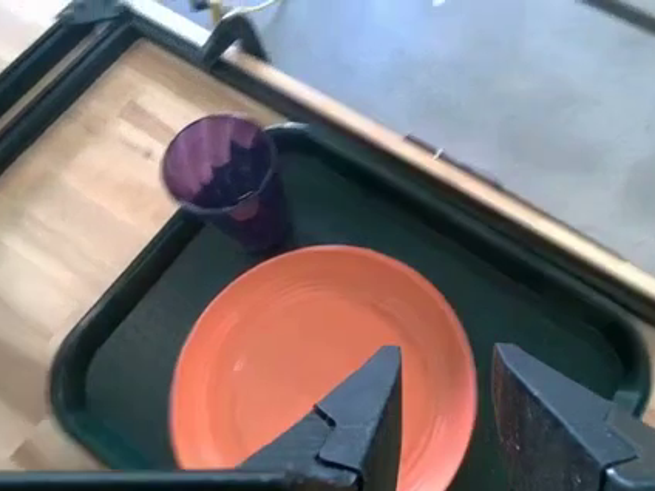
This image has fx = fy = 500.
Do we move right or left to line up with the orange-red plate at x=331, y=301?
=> left
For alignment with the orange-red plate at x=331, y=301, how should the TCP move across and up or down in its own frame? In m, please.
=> left by 0.078, down by 0.125
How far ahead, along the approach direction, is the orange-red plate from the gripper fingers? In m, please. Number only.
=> 0.328
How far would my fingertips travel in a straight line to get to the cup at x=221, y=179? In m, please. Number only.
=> 0.391
